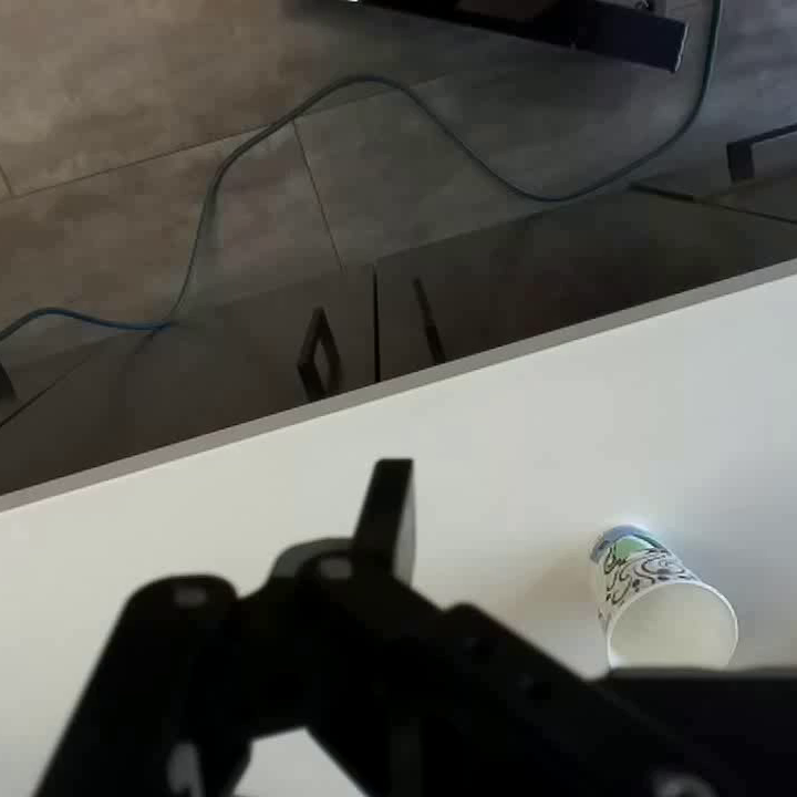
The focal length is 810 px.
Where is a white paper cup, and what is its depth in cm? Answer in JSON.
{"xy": [665, 616], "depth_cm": 51.8}
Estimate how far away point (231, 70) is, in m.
1.545
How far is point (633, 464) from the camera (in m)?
0.603
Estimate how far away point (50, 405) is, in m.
1.203
